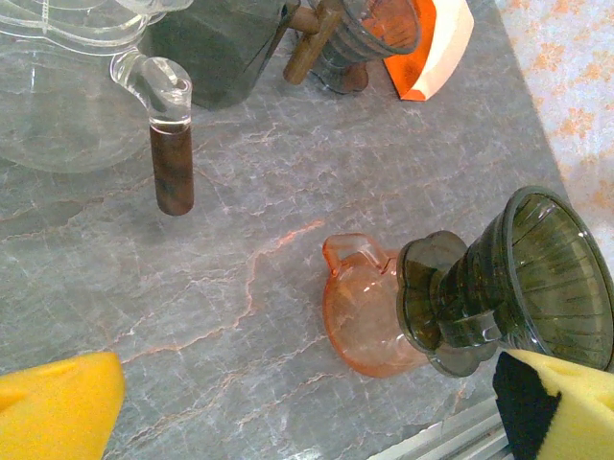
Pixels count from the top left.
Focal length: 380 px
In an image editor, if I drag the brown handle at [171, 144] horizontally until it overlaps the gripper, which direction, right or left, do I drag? Right
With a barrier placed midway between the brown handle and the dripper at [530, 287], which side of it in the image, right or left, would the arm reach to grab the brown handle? Left
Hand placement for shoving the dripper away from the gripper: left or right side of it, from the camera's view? Left
